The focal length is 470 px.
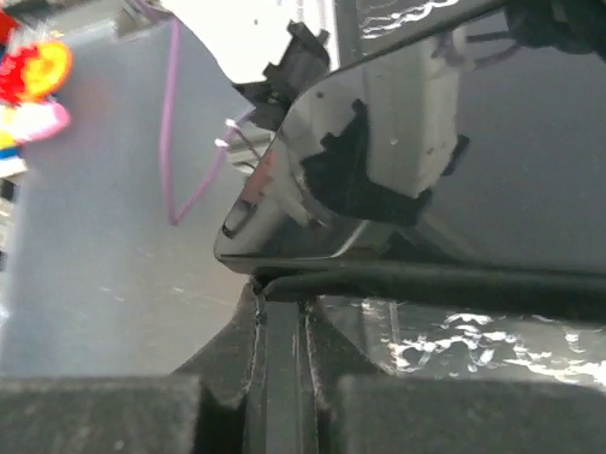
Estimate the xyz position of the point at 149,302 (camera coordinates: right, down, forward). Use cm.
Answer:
(-18.0, 8.8, 54.8)

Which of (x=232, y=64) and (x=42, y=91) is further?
(x=42, y=91)

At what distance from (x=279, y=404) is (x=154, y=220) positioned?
0.276 metres

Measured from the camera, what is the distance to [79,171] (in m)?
0.659

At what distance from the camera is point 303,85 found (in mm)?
437

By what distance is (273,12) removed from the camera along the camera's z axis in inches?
15.88

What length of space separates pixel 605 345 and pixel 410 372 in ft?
0.530

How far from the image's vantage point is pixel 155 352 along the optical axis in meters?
0.522

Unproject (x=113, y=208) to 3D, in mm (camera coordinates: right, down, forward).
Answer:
(-250, -25, 615)

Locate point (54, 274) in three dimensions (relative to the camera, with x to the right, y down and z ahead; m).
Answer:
(-0.328, 0.063, 0.610)

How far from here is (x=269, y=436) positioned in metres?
0.452

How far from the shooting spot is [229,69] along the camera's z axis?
0.423 m

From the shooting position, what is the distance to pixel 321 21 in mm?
616

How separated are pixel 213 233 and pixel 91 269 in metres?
0.175

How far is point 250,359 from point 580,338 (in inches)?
15.85

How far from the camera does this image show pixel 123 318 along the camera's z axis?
552 millimetres

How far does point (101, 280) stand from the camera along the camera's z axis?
581 mm

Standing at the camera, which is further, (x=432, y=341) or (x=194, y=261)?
(x=194, y=261)

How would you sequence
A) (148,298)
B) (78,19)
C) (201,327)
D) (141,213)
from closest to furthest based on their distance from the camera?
(201,327)
(148,298)
(141,213)
(78,19)

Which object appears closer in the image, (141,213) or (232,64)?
(232,64)

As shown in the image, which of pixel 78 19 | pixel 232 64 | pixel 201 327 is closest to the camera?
pixel 232 64

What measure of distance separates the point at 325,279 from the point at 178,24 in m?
0.692

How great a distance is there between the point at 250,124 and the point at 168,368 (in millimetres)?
305
